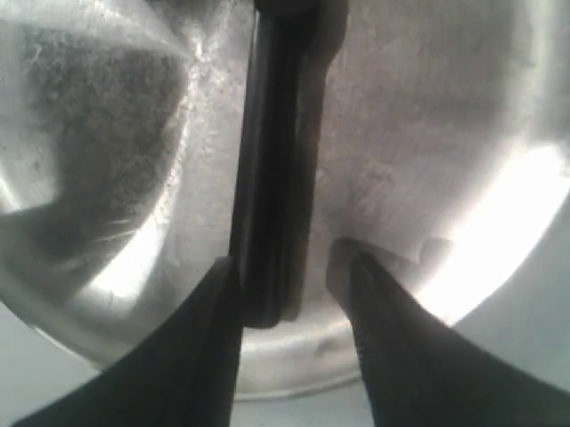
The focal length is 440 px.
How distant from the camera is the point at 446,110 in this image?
0.495 feet

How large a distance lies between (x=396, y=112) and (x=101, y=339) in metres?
0.155

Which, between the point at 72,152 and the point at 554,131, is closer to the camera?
the point at 554,131

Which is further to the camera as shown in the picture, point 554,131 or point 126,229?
point 126,229

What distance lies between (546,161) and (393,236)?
0.055m

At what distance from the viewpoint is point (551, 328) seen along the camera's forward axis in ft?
0.507

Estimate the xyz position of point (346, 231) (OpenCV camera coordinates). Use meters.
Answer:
(0.023, 0.014, 0.164)

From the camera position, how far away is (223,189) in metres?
0.171

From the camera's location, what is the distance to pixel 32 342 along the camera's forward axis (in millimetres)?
218

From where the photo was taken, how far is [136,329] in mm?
187

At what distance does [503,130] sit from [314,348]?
0.105 meters

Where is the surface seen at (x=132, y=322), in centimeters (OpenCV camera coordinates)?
(-6.4, 5.4, 18.7)

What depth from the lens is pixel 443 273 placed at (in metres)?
0.158

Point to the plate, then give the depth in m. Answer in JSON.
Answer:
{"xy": [427, 133], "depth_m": 0.153}

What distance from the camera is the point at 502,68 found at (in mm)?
145

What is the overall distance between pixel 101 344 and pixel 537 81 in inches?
7.76

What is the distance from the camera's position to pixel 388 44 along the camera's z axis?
0.500 feet
